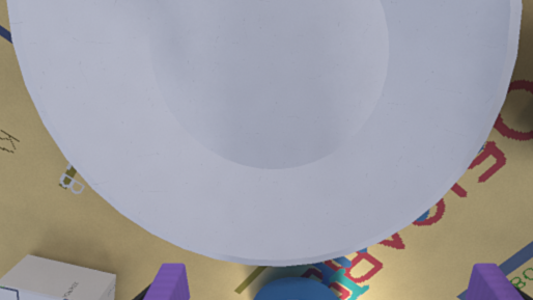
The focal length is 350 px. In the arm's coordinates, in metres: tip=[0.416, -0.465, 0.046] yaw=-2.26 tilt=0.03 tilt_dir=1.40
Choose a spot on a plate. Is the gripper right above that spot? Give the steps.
Plate: pixel (267, 70)
Spot straight below the gripper: (324, 231)
Error right in the picture ≈ -0.022 m
Error up in the picture ≈ 0.058 m
Picture right, in the arm's axes = (cos(yaw), sin(yaw)) = (cos(-2.26), sin(-2.26)) = (-0.636, -0.772)
Picture up, in the arm's axes = (-sin(yaw), cos(yaw)) = (0.772, -0.636)
Move = error right × picture right + error up × picture up = -0.022 × (-0.636, -0.772) + 0.058 × (0.772, -0.636) = (0.059, -0.020) m
Target = tip + move = (0.416, -0.465) + (0.059, -0.020) = (0.475, -0.485) m
Distance to move = √(0.059² + (-0.020)²) = 0.062 m
Lined up (within 0.02 m)? 0.062 ≥ 0.02, so no
